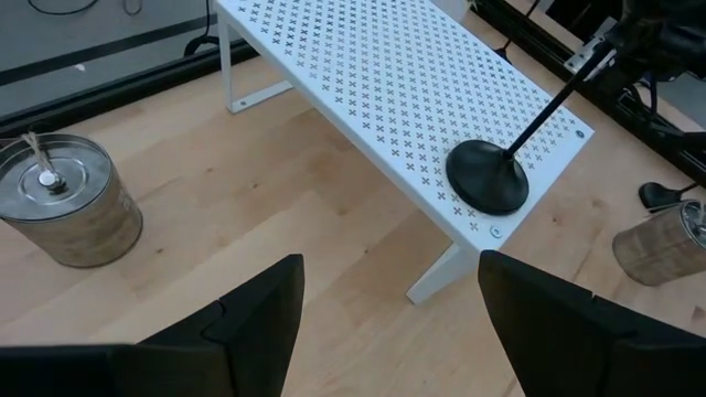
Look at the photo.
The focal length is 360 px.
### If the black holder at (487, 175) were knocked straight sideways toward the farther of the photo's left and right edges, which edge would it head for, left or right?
left

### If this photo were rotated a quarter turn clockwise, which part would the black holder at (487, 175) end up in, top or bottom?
bottom

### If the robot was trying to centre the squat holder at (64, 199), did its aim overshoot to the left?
no

